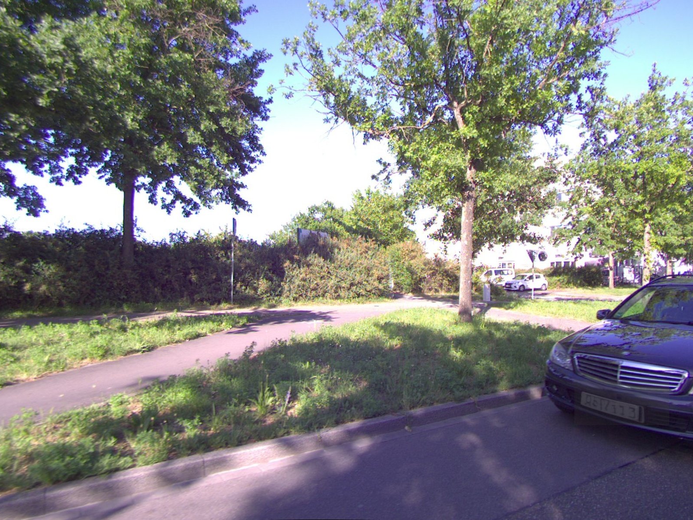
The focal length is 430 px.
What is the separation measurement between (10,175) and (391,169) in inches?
506

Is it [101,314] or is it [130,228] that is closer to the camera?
[101,314]

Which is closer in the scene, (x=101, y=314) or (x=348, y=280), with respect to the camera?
(x=101, y=314)

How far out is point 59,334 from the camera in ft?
24.7

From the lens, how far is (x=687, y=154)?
1464 centimetres

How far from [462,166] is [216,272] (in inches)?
350

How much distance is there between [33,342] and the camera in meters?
6.54

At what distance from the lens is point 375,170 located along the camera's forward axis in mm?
15155

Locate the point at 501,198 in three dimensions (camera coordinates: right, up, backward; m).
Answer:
(7.73, 2.94, -21.70)

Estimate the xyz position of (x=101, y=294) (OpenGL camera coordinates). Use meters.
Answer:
(-7.60, -1.02, -12.86)

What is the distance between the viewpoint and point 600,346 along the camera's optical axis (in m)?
4.86

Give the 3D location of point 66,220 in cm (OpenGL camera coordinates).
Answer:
(-957, 131, -1414)

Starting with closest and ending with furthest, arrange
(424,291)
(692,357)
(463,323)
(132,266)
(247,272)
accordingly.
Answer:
(692,357) < (463,323) < (132,266) < (247,272) < (424,291)

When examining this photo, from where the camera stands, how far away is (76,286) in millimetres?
12291

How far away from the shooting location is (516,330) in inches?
359

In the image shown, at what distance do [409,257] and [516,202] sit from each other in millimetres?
6021

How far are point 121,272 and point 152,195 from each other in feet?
17.0

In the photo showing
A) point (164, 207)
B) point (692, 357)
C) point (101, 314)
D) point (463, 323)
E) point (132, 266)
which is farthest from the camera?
point (164, 207)

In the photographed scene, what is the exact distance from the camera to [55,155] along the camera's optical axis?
6.94m

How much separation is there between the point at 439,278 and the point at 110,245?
53.6 feet

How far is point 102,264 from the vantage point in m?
13.1

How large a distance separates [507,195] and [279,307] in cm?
1503

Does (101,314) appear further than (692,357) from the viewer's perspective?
Yes
